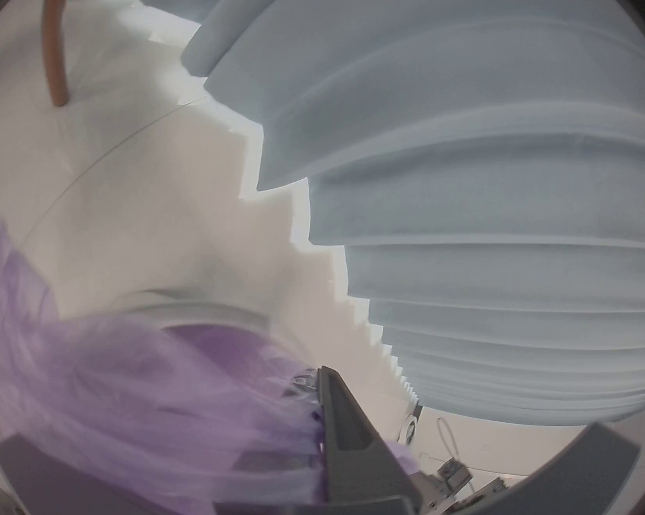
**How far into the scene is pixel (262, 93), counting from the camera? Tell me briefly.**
That's 10.3 in.

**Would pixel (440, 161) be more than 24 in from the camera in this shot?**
no

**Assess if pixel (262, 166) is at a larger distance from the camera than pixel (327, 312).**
no

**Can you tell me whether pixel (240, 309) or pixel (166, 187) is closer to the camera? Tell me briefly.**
Pixel (166, 187) is closer to the camera.

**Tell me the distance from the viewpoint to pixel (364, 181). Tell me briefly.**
Maybe 14.4 in.

